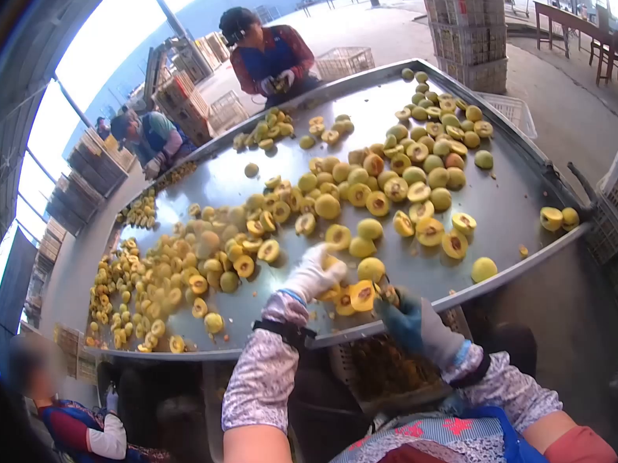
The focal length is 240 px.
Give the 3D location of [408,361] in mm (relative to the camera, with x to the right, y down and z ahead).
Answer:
(255, 353, 539)

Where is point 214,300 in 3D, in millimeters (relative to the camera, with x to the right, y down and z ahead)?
(-289, 208, 670)

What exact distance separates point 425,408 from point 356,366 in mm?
291

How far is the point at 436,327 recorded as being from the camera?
0.923 ft

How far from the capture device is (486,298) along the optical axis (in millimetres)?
590

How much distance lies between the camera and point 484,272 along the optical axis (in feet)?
1.248

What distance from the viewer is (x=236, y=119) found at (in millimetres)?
1604

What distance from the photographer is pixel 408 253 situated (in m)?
0.518

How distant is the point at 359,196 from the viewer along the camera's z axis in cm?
59.7

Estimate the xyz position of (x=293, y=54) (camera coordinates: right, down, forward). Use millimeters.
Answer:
(-104, -860, 949)

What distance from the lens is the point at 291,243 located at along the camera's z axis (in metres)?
0.663

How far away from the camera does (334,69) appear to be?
5.349 feet

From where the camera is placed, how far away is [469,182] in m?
0.511

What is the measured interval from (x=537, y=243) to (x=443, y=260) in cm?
24.9
